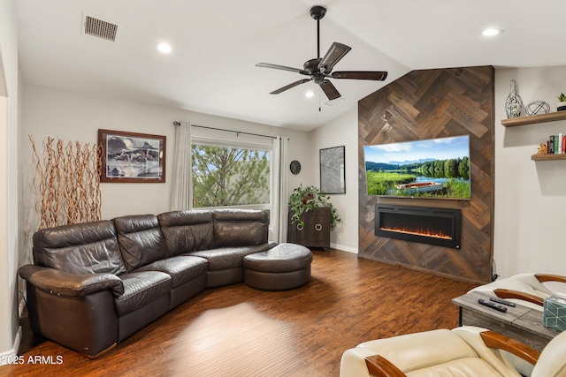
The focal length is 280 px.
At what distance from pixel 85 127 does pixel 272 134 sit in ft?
10.6

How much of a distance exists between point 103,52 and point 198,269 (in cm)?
262

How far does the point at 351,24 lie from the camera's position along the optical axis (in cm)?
300

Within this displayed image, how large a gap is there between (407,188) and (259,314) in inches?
124

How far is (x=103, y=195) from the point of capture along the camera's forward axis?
3.78 metres

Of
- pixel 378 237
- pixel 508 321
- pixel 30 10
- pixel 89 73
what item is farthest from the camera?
pixel 378 237

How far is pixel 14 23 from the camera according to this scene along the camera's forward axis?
228 centimetres

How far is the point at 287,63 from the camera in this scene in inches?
144

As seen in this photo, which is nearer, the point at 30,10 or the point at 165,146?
the point at 30,10

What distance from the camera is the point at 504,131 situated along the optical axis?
3.74 m

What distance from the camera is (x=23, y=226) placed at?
10.5ft

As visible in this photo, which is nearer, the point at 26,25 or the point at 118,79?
the point at 26,25

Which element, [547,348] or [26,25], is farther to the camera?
[26,25]

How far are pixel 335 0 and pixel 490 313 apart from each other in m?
2.82

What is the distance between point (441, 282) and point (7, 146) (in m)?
4.99

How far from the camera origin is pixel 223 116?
507cm

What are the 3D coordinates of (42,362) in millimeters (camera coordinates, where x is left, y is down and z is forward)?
(1875, 1360, 2182)

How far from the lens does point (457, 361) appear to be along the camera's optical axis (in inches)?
59.4

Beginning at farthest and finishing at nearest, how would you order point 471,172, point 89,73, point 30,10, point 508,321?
point 471,172 → point 89,73 → point 30,10 → point 508,321

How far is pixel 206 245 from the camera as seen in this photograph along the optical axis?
4238 millimetres

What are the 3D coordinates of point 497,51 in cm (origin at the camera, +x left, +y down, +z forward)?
(-244, -156, 317)

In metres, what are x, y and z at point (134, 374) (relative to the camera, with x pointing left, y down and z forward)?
(1.08, 1.36, 2.03)

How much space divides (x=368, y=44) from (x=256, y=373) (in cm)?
366
